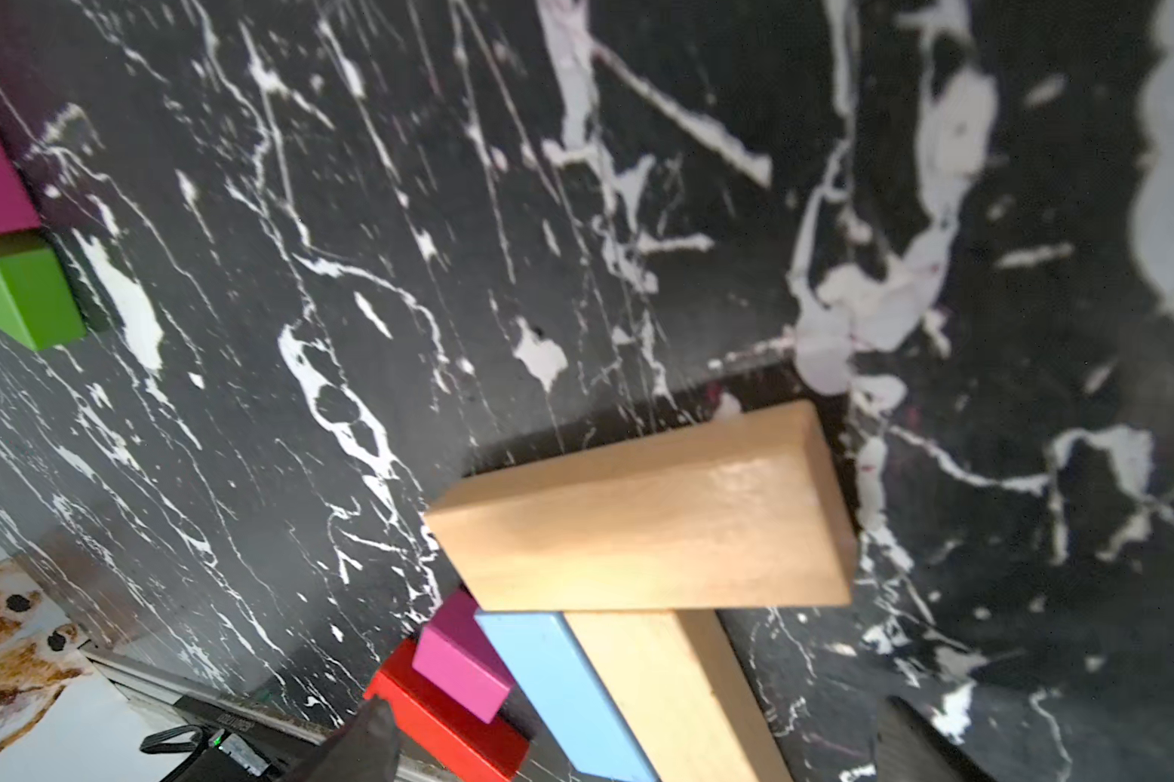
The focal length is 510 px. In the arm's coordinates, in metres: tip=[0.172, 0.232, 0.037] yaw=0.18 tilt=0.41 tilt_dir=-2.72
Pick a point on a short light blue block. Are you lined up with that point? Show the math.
Short light blue block: at (536, 645)
Spot straight below the gripper: (669, 656)
Offset right in the image ≈ -0.035 m
Offset up in the image ≈ -0.014 m, after correcting for the viewing angle (in raw pixels, the point is above the landing spot)
Image right, in the arm's axes = (cos(yaw), sin(yaw)) = (cos(0.18), sin(0.18)) = (0.984, 0.179)
Image up, in the arm's axes = (-sin(yaw), cos(yaw)) = (-0.179, 0.984)
Move = offset right × image right + offset up × image up = -0.035 × (0.984, 0.179) + (-0.014) × (-0.179, 0.984) = (-0.032, -0.020) m
Target = tip + move = (0.172, 0.232) + (-0.032, -0.020) = (0.140, 0.212) m
Length of the move = √((-0.032)² + (-0.020)²) = 0.038 m
Lined up (within 0.02 m)? 0.038 ≥ 0.02, so no
